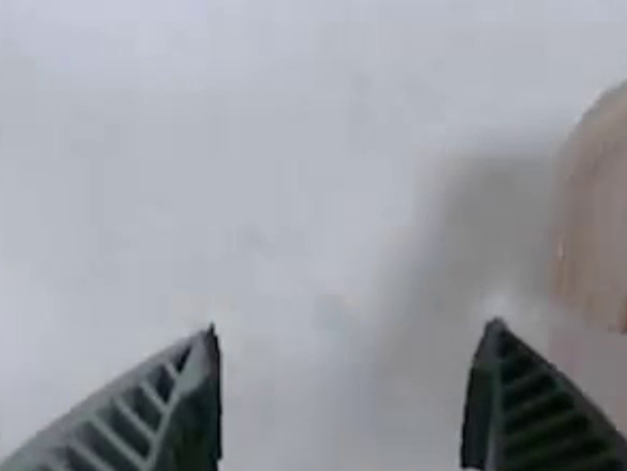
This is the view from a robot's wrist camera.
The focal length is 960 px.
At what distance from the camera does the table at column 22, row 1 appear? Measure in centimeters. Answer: 17.1 cm, roughly.
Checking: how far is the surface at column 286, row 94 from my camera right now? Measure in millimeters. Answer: It's 175 mm away.
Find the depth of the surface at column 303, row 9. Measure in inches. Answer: Depth: 6.7 in.
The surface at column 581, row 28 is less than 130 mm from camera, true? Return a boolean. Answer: false
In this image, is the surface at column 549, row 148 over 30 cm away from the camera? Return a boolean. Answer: false
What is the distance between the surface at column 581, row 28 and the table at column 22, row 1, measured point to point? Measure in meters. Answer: About 0.100 m.
